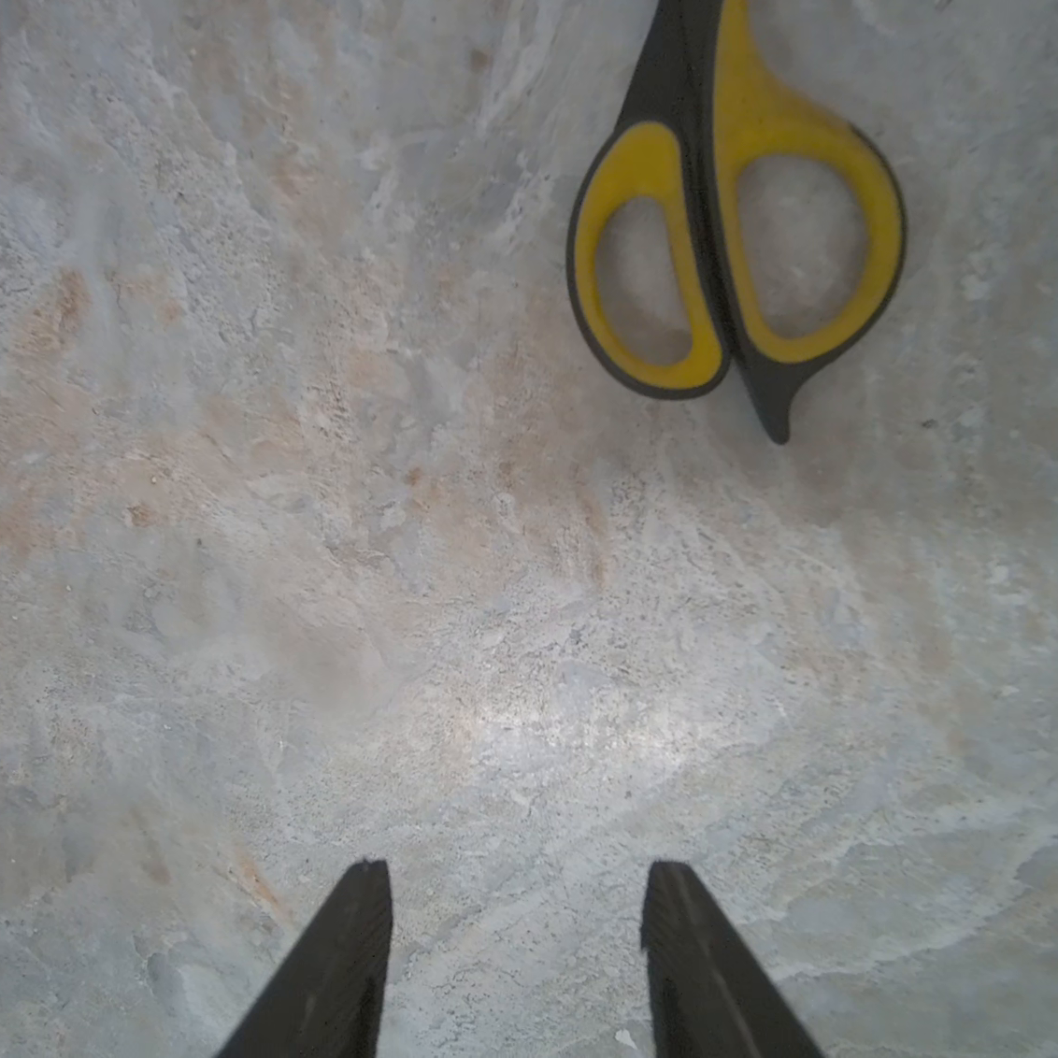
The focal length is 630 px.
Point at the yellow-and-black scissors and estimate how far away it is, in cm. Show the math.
Position in the image: (707, 113)
Edges: (611, 135), (904, 238)
Apparent size = sqrt((904 - 611)^2 + (238 - 135)^2) = 311 px
Real size: about 6.3 cm
Depth = focal length * real size / apparent size = 630 * 6.3 / 311 = 12.8 cm
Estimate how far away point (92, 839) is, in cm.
23.1
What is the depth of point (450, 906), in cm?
19.9
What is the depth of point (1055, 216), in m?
0.128
